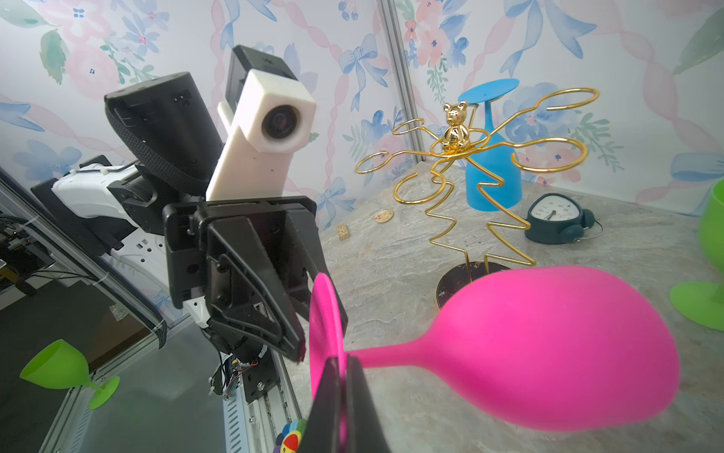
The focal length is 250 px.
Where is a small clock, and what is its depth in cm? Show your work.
Location: (559, 221)
Edge pixels: (557, 244), (564, 195)
Size in the image = √((564 − 557)² + (244 − 195)²) = 49 px
Real size ≈ 9.2 cm
Distance = focal length × real size ÷ size in the image = 250 × 9.2 ÷ 49 = 46.9 cm
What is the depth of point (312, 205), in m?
0.20
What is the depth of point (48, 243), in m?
0.53
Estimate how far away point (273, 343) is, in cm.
12.8
